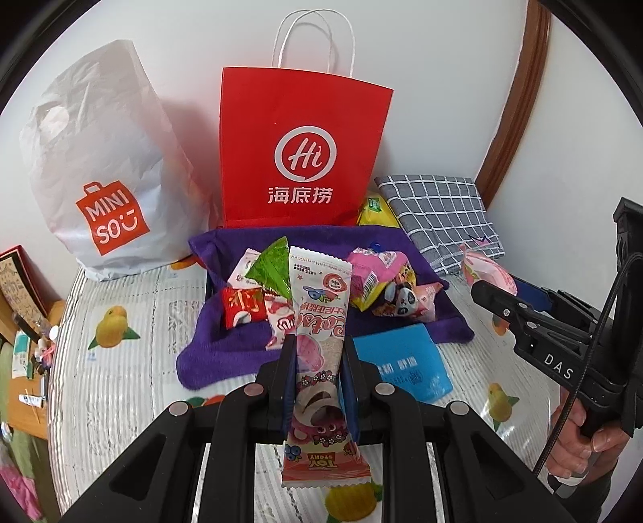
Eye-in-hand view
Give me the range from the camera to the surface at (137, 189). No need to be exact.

Approx. 0.22 m

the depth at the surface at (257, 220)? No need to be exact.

Approx. 0.36 m

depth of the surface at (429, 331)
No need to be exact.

Approx. 0.29 m

